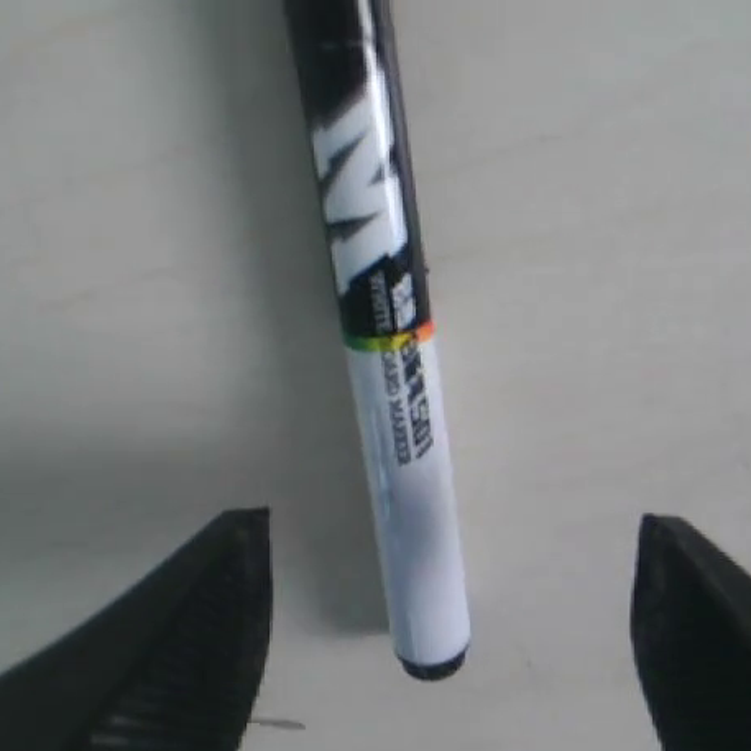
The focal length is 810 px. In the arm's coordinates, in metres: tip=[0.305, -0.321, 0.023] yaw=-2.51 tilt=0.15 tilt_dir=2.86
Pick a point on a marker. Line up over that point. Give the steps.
Marker: at (403, 462)
Going straight down, the gripper lands at: (451, 486)
Error right in the image ≈ -0.008 m
Error up in the image ≈ 0.007 m
Image right, in the arm's axes = (cos(yaw), sin(yaw)) = (cos(-2.51), sin(-2.51)) = (-0.807, -0.590)
Image up, in the arm's axes = (-sin(yaw), cos(yaw)) = (0.590, -0.807)
Move = error right × image right + error up × image up = -0.008 × (-0.807, -0.590) + 0.007 × (0.590, -0.807) = (0.011, -0.001) m
Target = tip + move = (0.305, -0.321) + (0.011, -0.001) = (0.316, -0.322) m
Length of the move = √(0.011² + (-0.001)²) = 0.011 m
Lined up already (within 0.02 m)? 0.011 < 0.02, so yes
